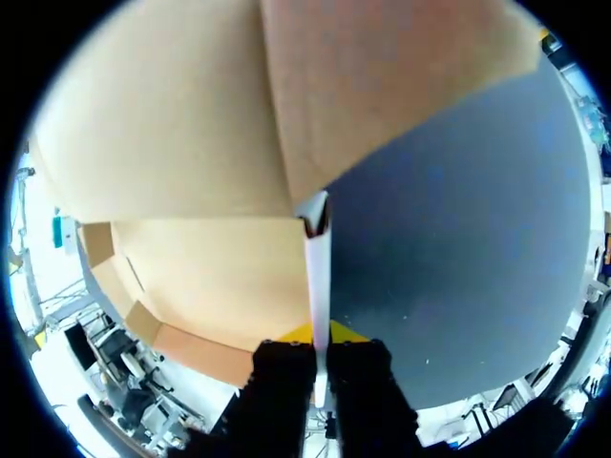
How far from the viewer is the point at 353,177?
130mm

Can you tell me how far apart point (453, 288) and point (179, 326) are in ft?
0.849

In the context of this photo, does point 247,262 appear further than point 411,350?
No

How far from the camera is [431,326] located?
0.142 metres

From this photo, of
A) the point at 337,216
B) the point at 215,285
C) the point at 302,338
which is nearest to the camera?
the point at 302,338

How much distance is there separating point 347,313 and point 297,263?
0.248 ft

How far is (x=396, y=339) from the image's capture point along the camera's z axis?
5.82 inches

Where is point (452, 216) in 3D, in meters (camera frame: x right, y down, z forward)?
(0.099, -0.022, 0.124)

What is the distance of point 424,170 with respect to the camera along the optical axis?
12.1 cm

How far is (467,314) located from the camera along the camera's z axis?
0.135 m

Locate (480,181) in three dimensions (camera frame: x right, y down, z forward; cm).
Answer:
(12.7, -5.0, 11.4)

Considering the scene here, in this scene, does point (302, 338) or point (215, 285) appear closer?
point (302, 338)

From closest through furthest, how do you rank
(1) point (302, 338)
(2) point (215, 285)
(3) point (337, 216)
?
1. (1) point (302, 338)
2. (2) point (215, 285)
3. (3) point (337, 216)

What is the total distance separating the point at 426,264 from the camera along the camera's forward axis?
133 mm

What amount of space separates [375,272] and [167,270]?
15.6cm

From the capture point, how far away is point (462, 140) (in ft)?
0.363

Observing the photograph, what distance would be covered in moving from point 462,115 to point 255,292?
0.204 meters

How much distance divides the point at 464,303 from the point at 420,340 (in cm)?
5.0

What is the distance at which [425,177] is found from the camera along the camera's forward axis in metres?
0.122

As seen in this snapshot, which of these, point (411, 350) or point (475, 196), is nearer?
point (475, 196)

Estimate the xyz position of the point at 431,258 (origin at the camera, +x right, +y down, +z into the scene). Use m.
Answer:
(0.083, 0.009, 0.132)

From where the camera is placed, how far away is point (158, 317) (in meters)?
0.161

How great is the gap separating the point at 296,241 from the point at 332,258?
0.055 metres
